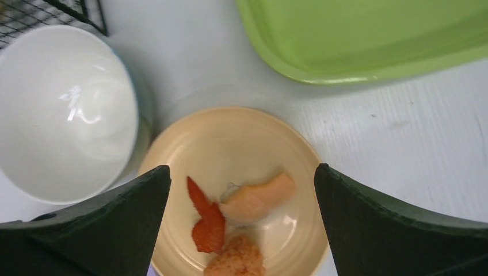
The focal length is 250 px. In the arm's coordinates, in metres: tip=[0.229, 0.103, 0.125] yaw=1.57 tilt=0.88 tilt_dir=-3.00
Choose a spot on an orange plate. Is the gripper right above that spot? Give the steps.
Orange plate: at (230, 144)
Spot straight below the gripper: (261, 156)
Offset right in the image ≈ -0.033 m
Offset up in the image ≈ 0.013 m
Image right, in the arm's axes = (cos(yaw), sin(yaw)) = (cos(1.57), sin(1.57)) = (0.001, 1.000)
Image up, in the arm's axes = (-sin(yaw), cos(yaw)) = (-1.000, 0.001)
Move = offset right × image right + offset up × image up = -0.033 × (0.001, 1.000) + 0.013 × (-1.000, 0.001) = (-0.013, -0.033) m
New position = tip + move = (0.229, 0.103) + (-0.013, -0.033) = (0.216, 0.070) m
Length of the move = √((-0.013)² + (-0.033)²) = 0.035 m
Lined up (within 0.02 m)? 0.035 ≥ 0.02, so no
